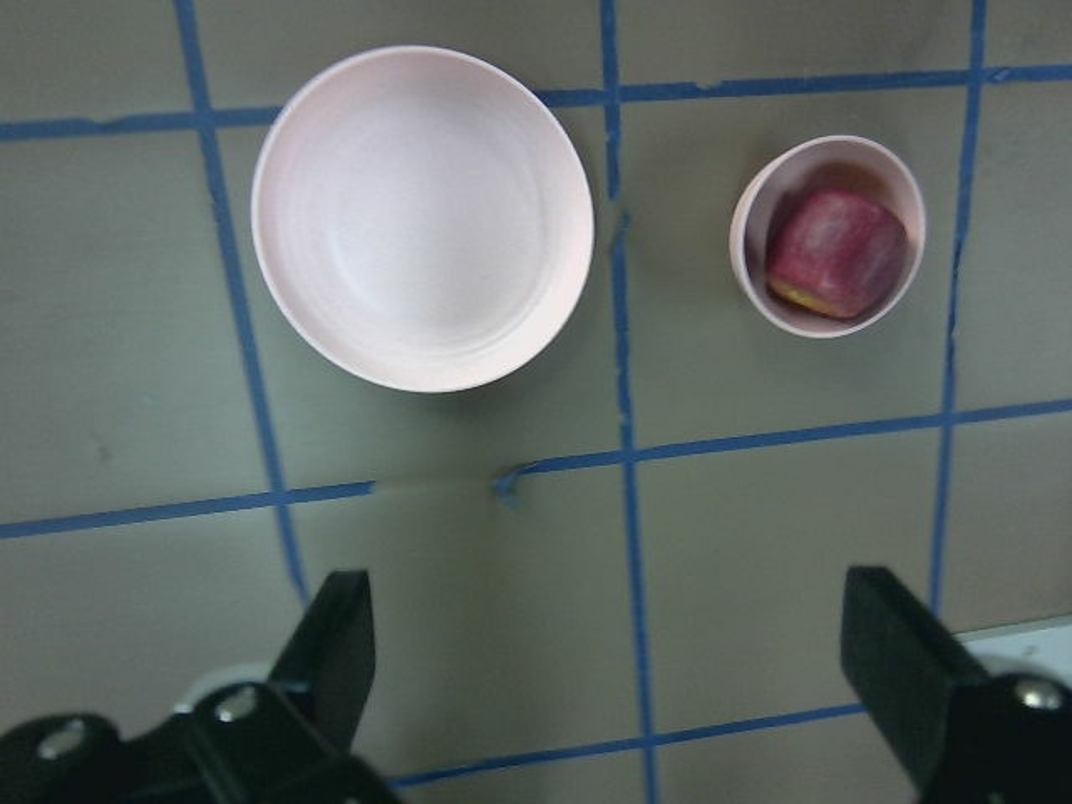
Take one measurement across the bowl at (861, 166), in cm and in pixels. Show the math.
Actual size ≈ 12.3 cm
Opposite edges: (746, 292), (915, 180)
Size in pixels = √((915 − 746)² + (292 − 180)²) = 203 px
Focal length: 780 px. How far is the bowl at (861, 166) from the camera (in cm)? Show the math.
Depth = focal length × actual size / size in pixels = 780 × 12.3 / 203 = 47.3 cm
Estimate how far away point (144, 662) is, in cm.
54.0
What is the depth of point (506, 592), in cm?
56.6
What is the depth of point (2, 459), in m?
0.486
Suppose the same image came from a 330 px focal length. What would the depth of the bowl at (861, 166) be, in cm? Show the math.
Depth = focal length × actual size / size in pixels = 330 × 12.3 / 203 = 20.0 cm
